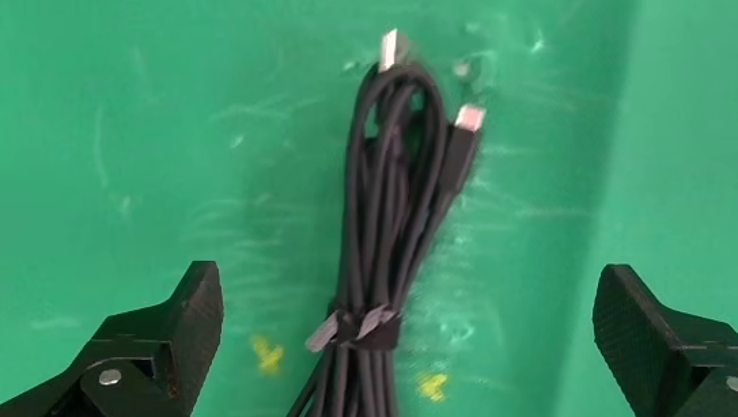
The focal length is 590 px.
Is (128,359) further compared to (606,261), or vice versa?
(606,261)

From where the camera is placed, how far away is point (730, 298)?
0.669ft

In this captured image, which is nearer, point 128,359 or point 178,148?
point 128,359

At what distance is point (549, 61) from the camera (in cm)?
20.1

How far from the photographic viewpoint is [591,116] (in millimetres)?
202

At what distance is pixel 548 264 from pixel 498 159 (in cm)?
4.1

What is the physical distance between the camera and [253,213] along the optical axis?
0.216m

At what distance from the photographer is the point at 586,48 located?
0.200 meters

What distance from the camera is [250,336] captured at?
220 mm

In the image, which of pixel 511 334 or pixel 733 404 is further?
pixel 511 334

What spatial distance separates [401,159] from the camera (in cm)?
19.7

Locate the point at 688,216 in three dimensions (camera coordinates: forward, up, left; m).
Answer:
(0.202, -0.003, -0.110)

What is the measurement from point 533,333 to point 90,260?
0.546 ft

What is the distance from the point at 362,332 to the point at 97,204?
11.0 cm

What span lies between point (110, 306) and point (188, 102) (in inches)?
3.25

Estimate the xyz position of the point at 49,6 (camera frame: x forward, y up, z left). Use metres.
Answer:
(0.213, 0.071, 0.113)

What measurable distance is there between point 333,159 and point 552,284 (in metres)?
0.090

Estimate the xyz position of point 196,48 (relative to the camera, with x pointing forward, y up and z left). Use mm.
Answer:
(211, 56, 60)

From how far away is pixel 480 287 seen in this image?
0.691 ft

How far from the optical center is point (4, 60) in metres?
0.217
